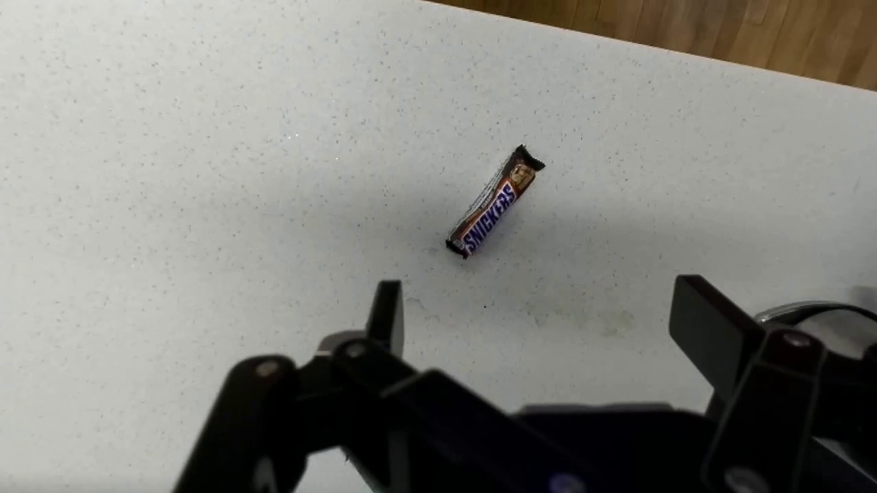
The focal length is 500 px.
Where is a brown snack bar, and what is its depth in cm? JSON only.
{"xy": [507, 187], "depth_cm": 48.4}
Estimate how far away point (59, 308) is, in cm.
49.0
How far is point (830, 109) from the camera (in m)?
0.526
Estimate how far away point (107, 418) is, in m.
0.538
